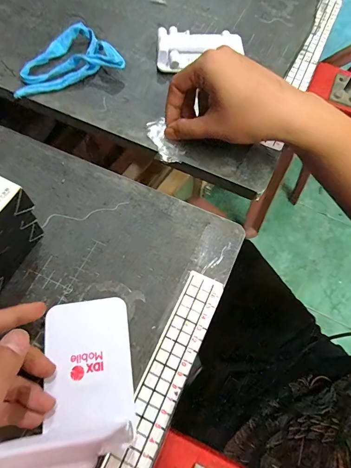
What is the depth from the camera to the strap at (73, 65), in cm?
38.3
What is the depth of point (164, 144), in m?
0.34
